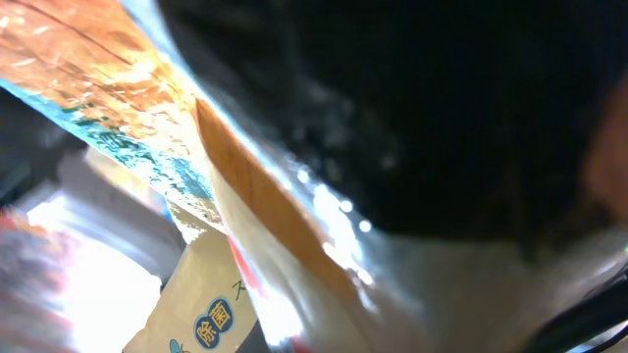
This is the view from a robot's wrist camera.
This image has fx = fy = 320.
**Question:** For this image, determine the depth of the spot at (143, 270). No need to be exact.
**Answer:** 15 in

**Question:** For this image, determine the depth of the spot at (37, 136). No need to be exact.
**Answer:** 10 in

**Question:** For this image, determine the depth of the spot at (169, 246). No need to be exact.
**Answer:** 15 in

**Question:** For this image, determine the depth of the spot at (176, 239). No need to be exact.
**Answer:** 16 in

**Question:** I want to know how far the spot at (143, 270) is from the spot at (176, 239). No need to be exact.
**Answer:** 2 in

**Question:** So how far is the spot at (169, 246) from the spot at (37, 136)? No need to be exact.
**Answer:** 7 in

